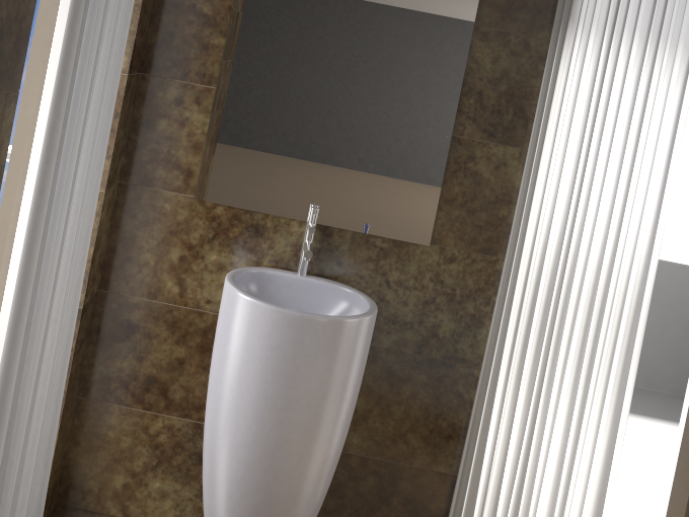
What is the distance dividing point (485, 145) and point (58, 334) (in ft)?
4.67

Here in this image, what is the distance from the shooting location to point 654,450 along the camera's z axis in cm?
482

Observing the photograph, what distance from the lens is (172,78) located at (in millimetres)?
2729

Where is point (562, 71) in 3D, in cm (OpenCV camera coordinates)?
(69, -59, 276)

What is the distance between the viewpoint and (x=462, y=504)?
3.03 metres

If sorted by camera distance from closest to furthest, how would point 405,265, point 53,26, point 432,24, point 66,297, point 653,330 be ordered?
point 66,297 → point 53,26 → point 432,24 → point 405,265 → point 653,330

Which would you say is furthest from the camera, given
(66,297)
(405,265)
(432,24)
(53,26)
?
(405,265)

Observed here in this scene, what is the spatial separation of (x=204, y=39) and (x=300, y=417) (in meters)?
1.16

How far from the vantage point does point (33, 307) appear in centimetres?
183

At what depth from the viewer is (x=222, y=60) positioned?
8.91ft

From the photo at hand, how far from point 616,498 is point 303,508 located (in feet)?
6.56

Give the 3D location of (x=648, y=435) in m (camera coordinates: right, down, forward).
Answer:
(1.58, 0.88, 5.02)

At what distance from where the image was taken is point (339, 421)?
2625 mm

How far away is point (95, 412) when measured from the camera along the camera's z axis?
2968mm

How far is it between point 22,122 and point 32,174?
0.16 m

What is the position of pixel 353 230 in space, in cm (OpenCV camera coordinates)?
(3, -9, 286)

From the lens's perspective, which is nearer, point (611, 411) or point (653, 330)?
point (611, 411)

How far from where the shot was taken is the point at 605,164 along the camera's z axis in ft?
9.28

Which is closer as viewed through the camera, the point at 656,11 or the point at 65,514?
the point at 656,11

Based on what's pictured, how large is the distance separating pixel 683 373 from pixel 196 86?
4158 mm

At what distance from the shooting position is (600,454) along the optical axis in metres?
3.03

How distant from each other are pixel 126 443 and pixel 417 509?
965 millimetres
